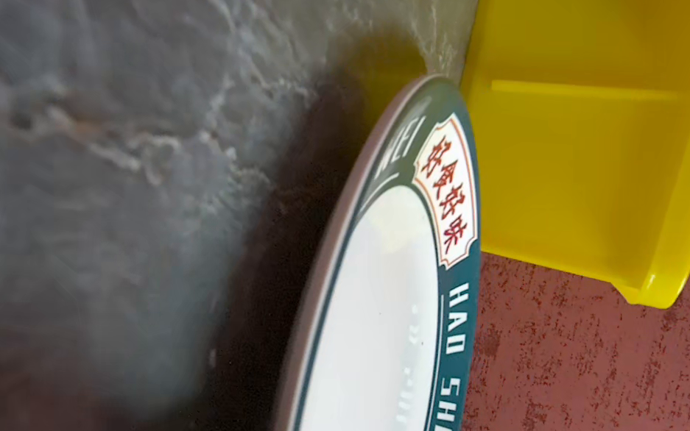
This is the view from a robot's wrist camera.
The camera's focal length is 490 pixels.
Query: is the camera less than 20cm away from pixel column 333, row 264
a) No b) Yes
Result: b) Yes
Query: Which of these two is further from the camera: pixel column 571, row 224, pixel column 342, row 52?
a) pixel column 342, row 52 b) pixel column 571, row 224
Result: b) pixel column 571, row 224
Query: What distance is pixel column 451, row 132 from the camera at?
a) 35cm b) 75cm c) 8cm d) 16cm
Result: d) 16cm
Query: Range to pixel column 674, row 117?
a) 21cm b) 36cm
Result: a) 21cm
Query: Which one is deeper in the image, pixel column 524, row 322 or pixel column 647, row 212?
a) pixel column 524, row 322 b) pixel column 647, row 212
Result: a) pixel column 524, row 322
